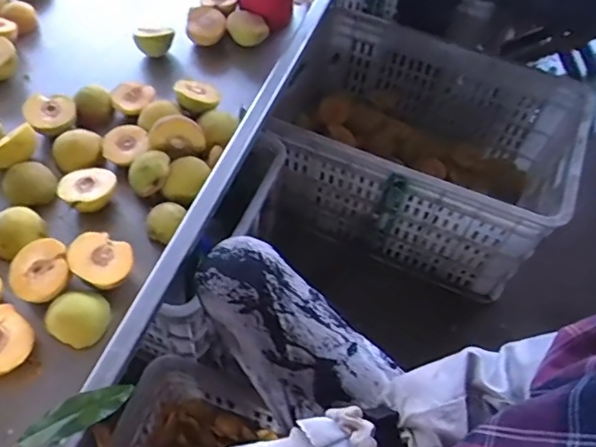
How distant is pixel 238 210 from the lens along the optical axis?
2.594ft

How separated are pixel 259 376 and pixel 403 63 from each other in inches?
29.25

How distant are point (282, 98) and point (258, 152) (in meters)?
0.269

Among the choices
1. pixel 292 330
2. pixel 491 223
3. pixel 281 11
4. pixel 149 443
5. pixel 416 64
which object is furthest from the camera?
pixel 416 64

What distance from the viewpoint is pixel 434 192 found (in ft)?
2.833

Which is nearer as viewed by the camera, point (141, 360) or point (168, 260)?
point (168, 260)

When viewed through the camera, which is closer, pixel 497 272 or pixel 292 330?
pixel 292 330

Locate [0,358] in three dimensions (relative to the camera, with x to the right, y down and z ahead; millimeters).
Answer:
(-275, 125, 487)

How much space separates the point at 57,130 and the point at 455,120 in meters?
0.837

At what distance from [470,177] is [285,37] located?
595 mm

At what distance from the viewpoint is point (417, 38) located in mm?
1040

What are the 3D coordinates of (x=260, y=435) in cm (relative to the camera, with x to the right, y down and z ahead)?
(-5.0, 28.1, 70.6)

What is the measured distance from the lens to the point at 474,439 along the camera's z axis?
0.360m

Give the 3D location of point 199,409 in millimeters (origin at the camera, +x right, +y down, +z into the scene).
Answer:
(-130, 244, 699)

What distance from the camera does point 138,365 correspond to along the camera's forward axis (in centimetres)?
90.0

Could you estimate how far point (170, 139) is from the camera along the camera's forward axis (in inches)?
24.90

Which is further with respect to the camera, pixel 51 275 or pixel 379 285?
pixel 379 285

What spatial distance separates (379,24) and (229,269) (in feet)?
2.266

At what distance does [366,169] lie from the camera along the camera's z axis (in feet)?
2.862

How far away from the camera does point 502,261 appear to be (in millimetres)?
941

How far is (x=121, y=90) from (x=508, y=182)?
0.825 m

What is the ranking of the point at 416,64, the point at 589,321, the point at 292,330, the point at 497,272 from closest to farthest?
the point at 589,321, the point at 292,330, the point at 497,272, the point at 416,64

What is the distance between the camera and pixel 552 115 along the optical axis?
1.093 metres
